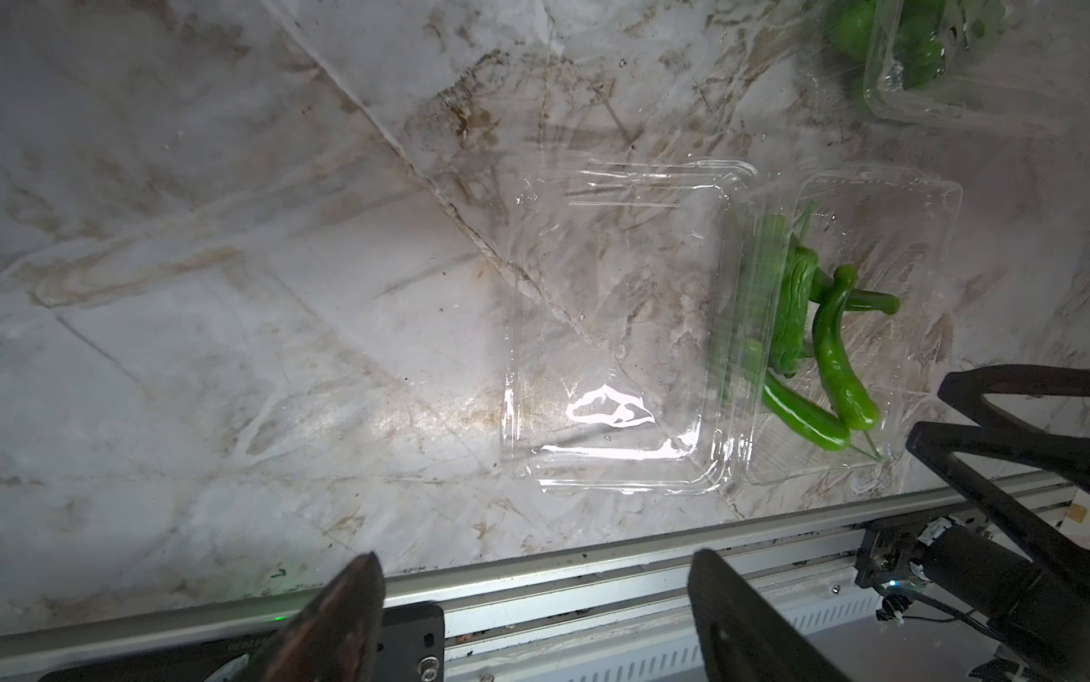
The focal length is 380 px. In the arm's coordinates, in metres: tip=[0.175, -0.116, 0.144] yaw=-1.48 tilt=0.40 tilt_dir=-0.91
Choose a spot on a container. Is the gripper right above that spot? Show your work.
Container: at (649, 259)
Spot straight below the gripper: (460, 385)
Error right in the picture ~ 0.117 m
Error up in the picture ~ 0.064 m
Picture right, in the arm's axes = (cos(yaw), sin(yaw)) = (cos(-1.48), sin(-1.48)) = (0.091, -0.996)
Picture up, in the arm's axes = (-sin(yaw), cos(yaw)) = (0.996, 0.091)
Move = error right * picture right + error up * picture up = 0.117 * (0.091, -0.996) + 0.064 * (0.996, 0.091) = (0.074, -0.111) m
Goal = tip + move = (0.175, -0.116) + (0.074, -0.111) = (0.249, -0.227) m
Length of the move = sqrt(0.074**2 + (-0.111)**2) = 0.133 m
Lined up (within 0.02 m)? 0.133 >= 0.02, so no
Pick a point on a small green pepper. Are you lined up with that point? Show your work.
Small green pepper: at (849, 399)
Spot straight below the gripper: (460, 385)
Error right in the picture ~ 0.216 m
Error up in the picture ~ -0.011 m
Picture right, in the arm's axes = (cos(yaw), sin(yaw)) = (cos(-1.48), sin(-1.48)) = (0.091, -0.996)
Picture up, in the arm's axes = (-sin(yaw), cos(yaw)) = (0.996, 0.091)
Move = error right * picture right + error up * picture up = 0.216 * (0.091, -0.996) + (-0.011) * (0.996, 0.091) = (0.009, -0.216) m
Goal = tip + move = (0.175, -0.116) + (0.009, -0.216) = (0.184, -0.332) m
Length of the move = sqrt(0.009**2 + (-0.216)**2) = 0.216 m
Lined up (within 0.02 m)? 0.216 >= 0.02, so no
